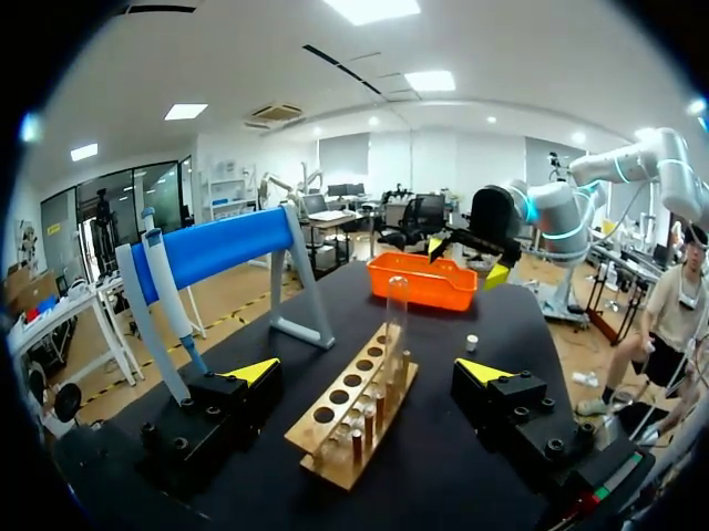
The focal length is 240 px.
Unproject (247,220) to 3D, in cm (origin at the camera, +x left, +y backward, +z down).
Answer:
(17.4, -30.7, -8.3)

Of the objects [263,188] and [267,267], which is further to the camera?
[267,267]

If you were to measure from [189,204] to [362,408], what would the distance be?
5989 mm

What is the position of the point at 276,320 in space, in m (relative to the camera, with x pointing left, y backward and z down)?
(0.203, -0.499, 0.097)

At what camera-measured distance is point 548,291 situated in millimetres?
1978

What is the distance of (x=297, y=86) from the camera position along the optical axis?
234.1 cm

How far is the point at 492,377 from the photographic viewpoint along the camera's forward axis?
8.0 centimetres

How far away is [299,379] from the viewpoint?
0.360m

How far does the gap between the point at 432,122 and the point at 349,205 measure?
8.888ft

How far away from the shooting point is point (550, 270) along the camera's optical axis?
3.004 meters

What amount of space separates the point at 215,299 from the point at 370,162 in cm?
465.1

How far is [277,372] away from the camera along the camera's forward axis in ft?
0.332

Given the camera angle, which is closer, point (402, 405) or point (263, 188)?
point (402, 405)

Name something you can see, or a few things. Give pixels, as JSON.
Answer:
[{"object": "rack", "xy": [357, 412]}]

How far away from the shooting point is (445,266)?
671 millimetres

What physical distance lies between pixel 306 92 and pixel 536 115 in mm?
3580

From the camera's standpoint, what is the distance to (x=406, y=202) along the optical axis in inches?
156.66

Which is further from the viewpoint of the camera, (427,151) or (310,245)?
(427,151)
